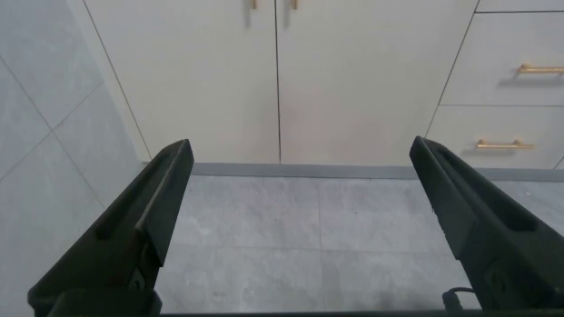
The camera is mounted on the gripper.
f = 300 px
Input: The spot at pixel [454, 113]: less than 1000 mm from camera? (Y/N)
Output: Y
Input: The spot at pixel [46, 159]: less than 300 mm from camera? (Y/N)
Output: N
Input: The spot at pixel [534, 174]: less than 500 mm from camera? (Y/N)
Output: N
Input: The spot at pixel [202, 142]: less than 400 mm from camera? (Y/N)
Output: N
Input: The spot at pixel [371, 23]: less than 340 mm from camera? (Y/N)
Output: N
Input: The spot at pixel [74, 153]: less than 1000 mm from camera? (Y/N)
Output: Y
